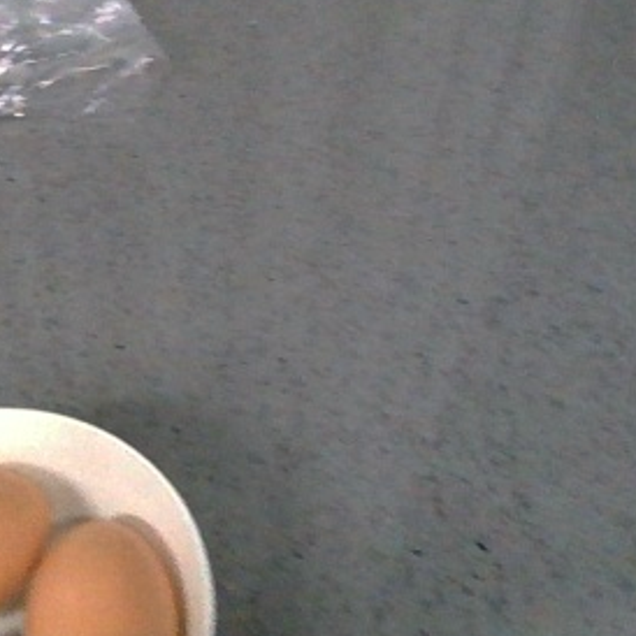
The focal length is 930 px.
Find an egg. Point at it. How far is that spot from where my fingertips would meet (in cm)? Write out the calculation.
Where the fingertips would meet: pixel (283, 409), depth ≈ 10.0 cm
Egg: pixel (103, 618), depth ≈ 23.1 cm
Ahead = object depth − fingertip depth = 23.1 − 10.0 = 13.1 cm
Right of the fingertips ≈ -3.5 cm
Down from the fingertips ≈ 8.2 cm
Distance = √(ahead² + right² + down²) = √(13.1² + (-3.5)² + 8.2²) = 15.8 cm
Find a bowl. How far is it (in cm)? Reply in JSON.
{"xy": [94, 474], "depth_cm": 27.1}
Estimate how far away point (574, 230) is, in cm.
40.6
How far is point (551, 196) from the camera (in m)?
0.423
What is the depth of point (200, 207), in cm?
40.7
